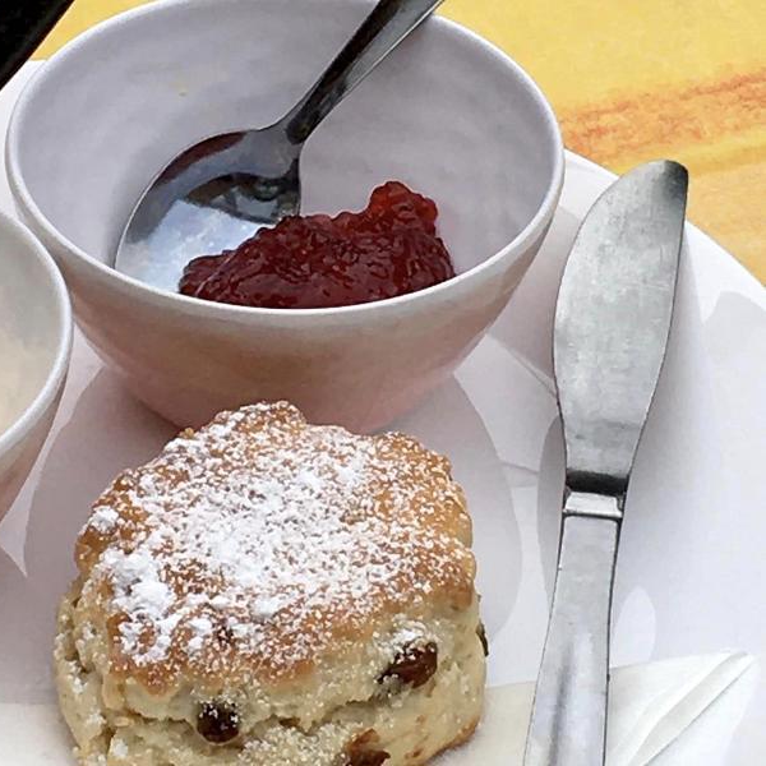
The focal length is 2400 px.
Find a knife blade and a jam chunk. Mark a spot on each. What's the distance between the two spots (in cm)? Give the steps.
Knife blade: pixel (615, 322), depth ≈ 43.3 cm
Jam chunk: pixel (331, 258), depth ≈ 43.6 cm
Gap across the image ≈ 5.2 cm
Depth gap = 43.6 - 43.3 = 0.3 cm
Straight-line distance = √(gap across the image² + depth gap²) = √(5.2² + 0.3²) = 5.2 cm
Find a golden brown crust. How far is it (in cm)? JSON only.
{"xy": [271, 548], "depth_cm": 38.1}
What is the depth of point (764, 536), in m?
0.41
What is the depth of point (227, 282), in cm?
43.8
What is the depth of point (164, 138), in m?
0.49
